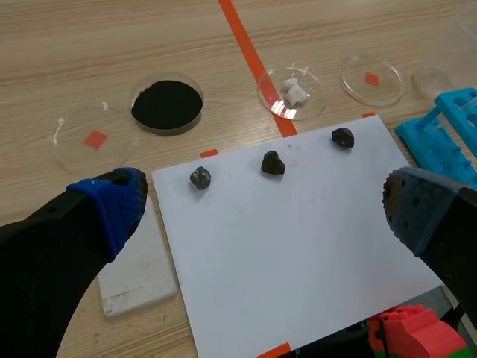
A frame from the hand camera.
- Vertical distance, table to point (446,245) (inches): 8.5
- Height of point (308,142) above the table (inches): 0.0
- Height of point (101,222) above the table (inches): 7.9
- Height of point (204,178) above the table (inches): 0.8
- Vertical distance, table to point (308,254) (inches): 0.0
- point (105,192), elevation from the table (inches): 8.1
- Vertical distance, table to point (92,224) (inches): 8.1
